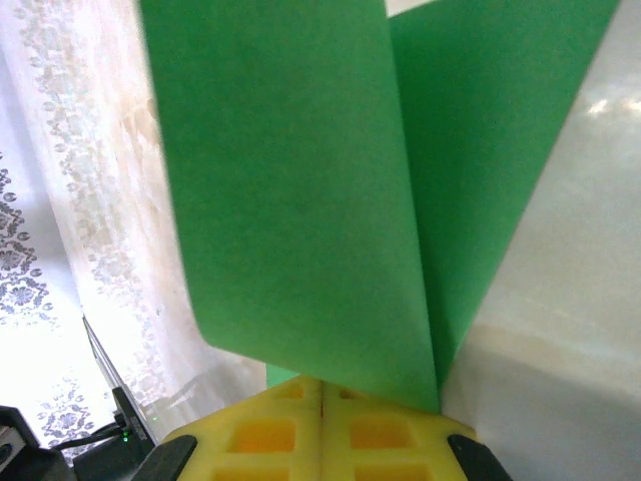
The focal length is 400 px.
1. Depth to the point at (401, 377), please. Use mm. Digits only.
69
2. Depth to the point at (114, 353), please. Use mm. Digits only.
446
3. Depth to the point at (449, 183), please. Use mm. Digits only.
56
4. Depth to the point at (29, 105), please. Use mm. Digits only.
420
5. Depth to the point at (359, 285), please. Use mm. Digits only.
62
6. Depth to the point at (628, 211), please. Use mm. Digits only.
40
